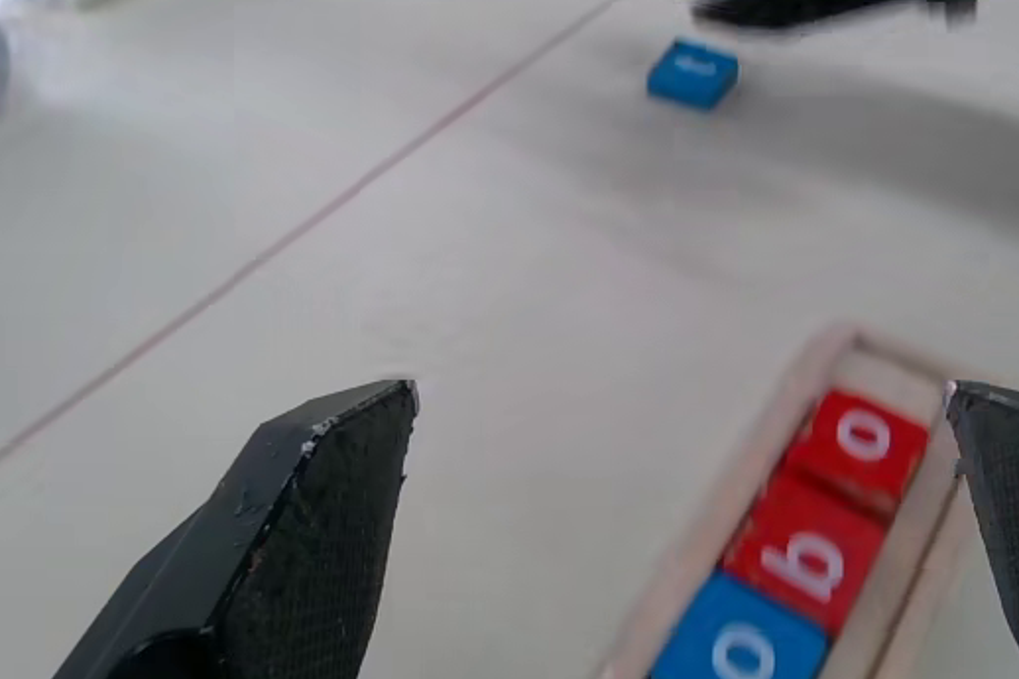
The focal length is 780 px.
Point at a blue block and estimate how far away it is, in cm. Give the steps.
Location: (691, 75)
Edges: (657, 63), (732, 88)
Apparent size = sqrt((732 - 657)^2 + (88 - 63)^2) = 79 px
Actual size ≈ 3.3 cm
Depth = focal length * actual size / apparent size = 780 * 3.3 / 79 = 32.6 cm
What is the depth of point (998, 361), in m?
0.242
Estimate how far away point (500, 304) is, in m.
0.255
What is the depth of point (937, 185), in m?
0.292
